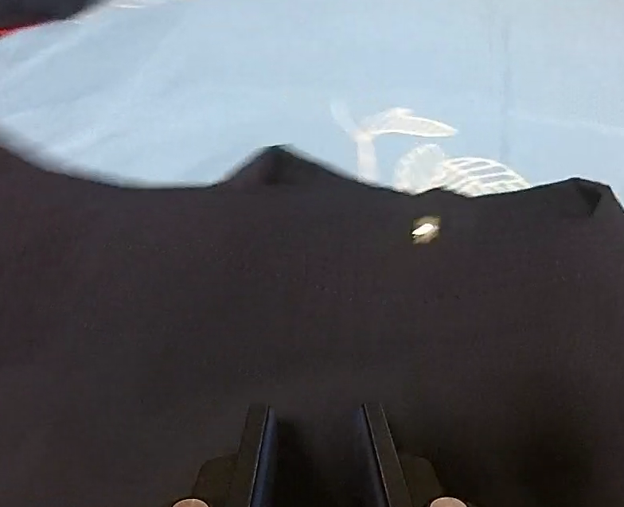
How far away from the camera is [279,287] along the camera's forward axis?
144mm

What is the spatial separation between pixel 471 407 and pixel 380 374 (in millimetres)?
25

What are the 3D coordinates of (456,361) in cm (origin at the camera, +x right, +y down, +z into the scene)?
(3.7, 2.8, 12.1)

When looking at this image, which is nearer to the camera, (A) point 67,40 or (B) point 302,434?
(B) point 302,434

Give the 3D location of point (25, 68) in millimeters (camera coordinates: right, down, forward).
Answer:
(-240, -161, 343)

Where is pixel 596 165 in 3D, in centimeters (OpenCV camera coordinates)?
(11.8, -3.9, 17.8)

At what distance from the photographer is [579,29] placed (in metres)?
0.24

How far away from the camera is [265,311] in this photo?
0.14m

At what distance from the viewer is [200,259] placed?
15.3cm

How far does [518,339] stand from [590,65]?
0.18m

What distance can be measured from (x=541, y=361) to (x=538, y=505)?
0.121 feet

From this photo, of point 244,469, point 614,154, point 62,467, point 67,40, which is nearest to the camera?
point 244,469

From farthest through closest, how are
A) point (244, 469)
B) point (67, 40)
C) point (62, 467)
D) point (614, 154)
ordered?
point (67, 40) > point (614, 154) > point (62, 467) > point (244, 469)

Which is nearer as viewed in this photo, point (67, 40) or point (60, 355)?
point (60, 355)

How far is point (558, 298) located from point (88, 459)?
13.9cm

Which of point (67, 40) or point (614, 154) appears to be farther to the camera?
point (67, 40)

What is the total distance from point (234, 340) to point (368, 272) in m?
0.04

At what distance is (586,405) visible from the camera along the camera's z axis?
0.348 feet

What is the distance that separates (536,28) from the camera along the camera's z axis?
9.60 inches

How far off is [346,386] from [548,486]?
0.06 metres

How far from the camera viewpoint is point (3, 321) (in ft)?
0.49

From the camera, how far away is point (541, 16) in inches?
9.90

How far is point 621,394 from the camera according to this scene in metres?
0.10
